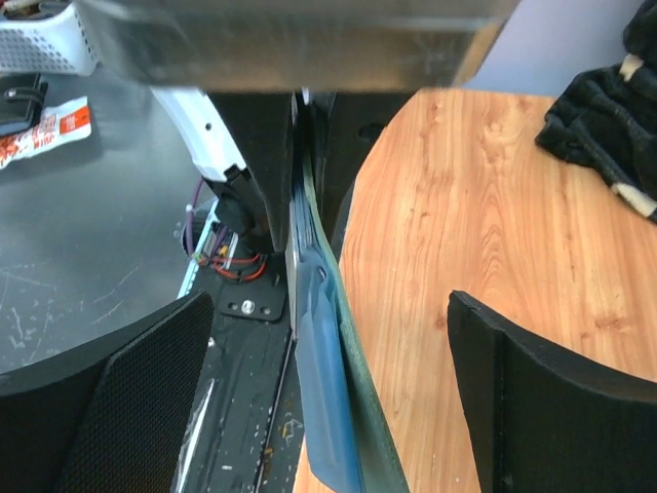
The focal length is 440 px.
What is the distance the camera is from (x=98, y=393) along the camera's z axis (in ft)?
0.27

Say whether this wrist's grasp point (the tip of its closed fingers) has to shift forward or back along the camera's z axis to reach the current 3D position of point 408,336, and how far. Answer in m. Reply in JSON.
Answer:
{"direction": "forward", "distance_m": 0.291}

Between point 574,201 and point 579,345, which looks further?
point 574,201

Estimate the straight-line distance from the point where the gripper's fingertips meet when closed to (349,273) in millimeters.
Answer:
333

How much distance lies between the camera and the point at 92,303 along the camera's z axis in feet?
1.59

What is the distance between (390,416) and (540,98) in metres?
0.47

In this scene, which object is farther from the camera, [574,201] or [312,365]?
[574,201]

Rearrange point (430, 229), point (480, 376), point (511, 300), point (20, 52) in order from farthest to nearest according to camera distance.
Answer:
point (20, 52)
point (430, 229)
point (511, 300)
point (480, 376)

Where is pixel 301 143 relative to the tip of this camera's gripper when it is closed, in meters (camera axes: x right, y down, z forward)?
(-0.009, -0.052, -0.006)

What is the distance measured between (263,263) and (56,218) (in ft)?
0.89

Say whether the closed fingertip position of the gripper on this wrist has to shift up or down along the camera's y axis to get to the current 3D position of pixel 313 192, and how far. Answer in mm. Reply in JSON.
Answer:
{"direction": "up", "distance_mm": 37}

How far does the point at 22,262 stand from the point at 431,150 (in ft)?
1.66

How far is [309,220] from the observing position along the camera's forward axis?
5.90 inches

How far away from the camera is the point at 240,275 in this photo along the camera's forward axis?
1.578 ft

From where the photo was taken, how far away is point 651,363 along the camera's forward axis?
0.41 metres

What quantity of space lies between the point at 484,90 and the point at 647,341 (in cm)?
38.0

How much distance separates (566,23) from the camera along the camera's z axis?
1.719ft

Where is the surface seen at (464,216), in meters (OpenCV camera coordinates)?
(0.158, -0.035, 0.504)

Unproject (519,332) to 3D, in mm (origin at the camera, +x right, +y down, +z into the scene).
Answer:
(46, 21, 104)

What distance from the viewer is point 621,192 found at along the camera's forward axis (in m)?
0.48

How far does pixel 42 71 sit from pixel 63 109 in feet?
0.31

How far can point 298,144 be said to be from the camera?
14.4 cm

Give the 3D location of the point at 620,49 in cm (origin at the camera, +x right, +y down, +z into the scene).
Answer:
(36.5, -24.6, 53.0)

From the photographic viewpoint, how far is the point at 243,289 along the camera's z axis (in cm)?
47.5

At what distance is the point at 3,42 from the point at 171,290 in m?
0.45

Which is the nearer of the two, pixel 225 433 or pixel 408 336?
pixel 225 433

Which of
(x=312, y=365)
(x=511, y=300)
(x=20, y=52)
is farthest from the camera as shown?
(x=20, y=52)
